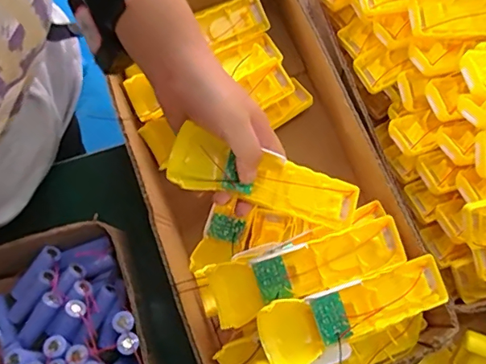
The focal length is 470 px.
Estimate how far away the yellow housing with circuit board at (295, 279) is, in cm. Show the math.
Edge pixels: (214, 302), (400, 239)
Real size ≈ 16.3 cm
Size in pixels = √((400 − 214)² + (302 − 239)²) = 196 px
Distance from the camera = focal length × real size / size in pixels = 470 × 16.3 / 196 = 39.1 cm
